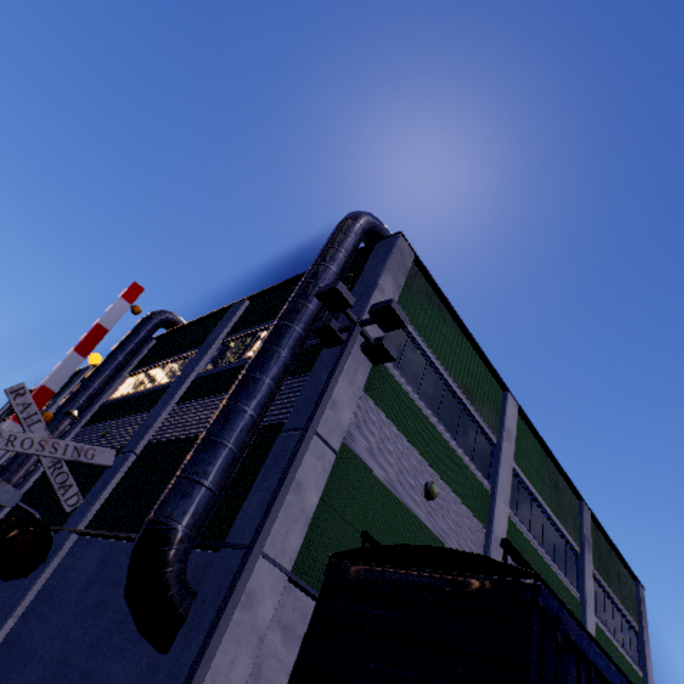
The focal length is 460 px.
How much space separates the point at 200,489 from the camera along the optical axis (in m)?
8.81

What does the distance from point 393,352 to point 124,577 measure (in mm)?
7697

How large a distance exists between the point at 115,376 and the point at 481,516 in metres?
16.7

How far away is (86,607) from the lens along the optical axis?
10.7 metres

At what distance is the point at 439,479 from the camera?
13514 mm

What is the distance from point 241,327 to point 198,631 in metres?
11.5

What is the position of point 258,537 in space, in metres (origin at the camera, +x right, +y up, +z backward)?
(-1.28, -3.02, -7.52)

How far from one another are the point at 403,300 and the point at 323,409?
610cm

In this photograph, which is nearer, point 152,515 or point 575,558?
point 152,515

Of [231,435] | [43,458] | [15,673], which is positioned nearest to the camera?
[43,458]

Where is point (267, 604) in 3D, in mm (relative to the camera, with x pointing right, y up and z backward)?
(-1255, -4444, -8328)

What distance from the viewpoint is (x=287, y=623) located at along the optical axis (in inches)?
347

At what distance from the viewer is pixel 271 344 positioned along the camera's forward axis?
11.0 meters

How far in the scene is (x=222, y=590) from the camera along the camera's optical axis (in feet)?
26.7

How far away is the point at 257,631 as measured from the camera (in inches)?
319

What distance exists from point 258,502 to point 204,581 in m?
1.52

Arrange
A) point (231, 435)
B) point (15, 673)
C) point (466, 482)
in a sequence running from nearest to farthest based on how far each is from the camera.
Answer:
1. point (231, 435)
2. point (15, 673)
3. point (466, 482)

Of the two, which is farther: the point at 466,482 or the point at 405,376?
the point at 466,482

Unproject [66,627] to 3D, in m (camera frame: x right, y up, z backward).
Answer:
(-5.90, -6.09, -10.66)

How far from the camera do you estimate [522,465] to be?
59.3 ft

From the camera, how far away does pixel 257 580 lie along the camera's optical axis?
827 cm

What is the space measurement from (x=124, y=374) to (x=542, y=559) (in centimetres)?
2008

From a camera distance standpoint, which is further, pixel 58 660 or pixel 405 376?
pixel 405 376
